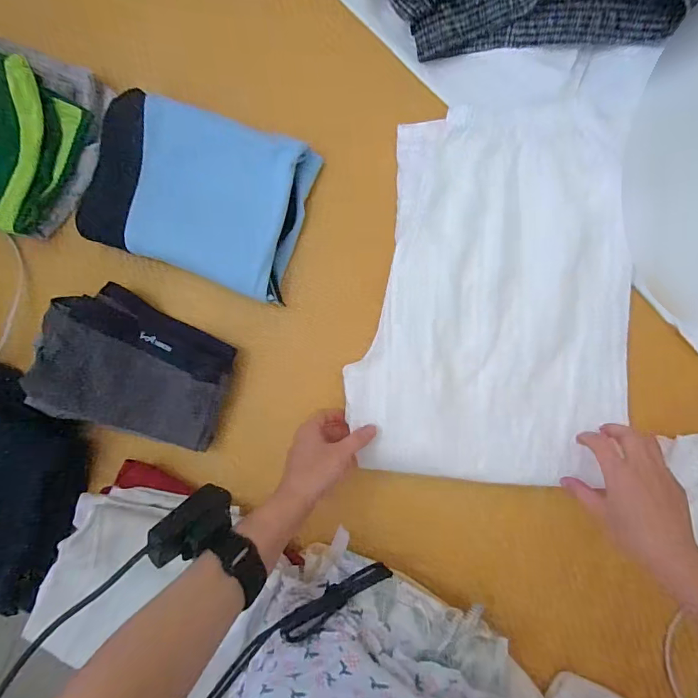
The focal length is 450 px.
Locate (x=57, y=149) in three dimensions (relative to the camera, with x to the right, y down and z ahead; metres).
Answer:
(-0.354, -0.242, 0.549)

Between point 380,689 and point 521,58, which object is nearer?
point 380,689

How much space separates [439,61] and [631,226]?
0.285m

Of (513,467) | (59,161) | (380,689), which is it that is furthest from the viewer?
(59,161)

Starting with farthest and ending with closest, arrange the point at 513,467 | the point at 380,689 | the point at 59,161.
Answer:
the point at 59,161 → the point at 513,467 → the point at 380,689

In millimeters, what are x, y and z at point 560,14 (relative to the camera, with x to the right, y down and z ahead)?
(220, -347, 470)

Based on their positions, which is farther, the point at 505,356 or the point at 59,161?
the point at 59,161

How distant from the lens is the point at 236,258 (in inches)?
20.67

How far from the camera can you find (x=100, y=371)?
52.6cm

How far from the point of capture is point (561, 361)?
0.491m

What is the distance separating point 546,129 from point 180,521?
1.702 ft

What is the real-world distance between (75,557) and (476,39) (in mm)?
705

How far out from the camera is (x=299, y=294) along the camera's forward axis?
22.14 inches

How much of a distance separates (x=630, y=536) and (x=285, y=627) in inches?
13.05

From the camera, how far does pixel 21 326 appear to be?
576 mm

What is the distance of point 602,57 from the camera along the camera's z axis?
482 millimetres

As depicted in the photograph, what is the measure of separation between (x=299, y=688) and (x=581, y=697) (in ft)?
0.982

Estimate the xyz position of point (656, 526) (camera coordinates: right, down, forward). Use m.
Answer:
(0.254, 0.146, 0.373)

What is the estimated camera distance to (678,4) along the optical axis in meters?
0.417

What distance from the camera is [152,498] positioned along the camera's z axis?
1.703 ft

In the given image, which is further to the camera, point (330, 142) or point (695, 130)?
point (330, 142)

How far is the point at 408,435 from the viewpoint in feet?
1.606

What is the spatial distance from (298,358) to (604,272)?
0.359 meters
